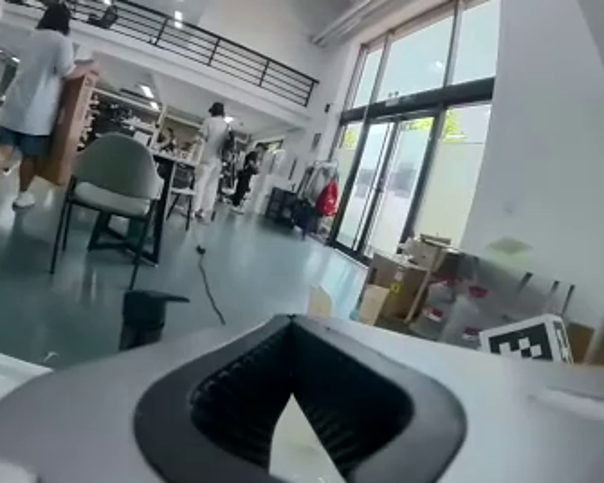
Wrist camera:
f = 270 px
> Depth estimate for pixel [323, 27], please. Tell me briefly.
Depth: 5.57 meters.
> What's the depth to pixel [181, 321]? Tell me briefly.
Roughly 1.32 meters from the viewpoint.
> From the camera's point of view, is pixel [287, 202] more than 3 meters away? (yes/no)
yes
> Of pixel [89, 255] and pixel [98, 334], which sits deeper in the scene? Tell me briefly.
Pixel [89, 255], by depth.
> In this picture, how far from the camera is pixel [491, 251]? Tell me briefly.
1.85 meters, roughly.
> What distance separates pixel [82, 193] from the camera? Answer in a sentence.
It's about 1.21 meters away.
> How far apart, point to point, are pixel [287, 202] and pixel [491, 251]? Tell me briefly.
Close to 4.56 meters.
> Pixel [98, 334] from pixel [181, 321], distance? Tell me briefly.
Approximately 0.42 meters.
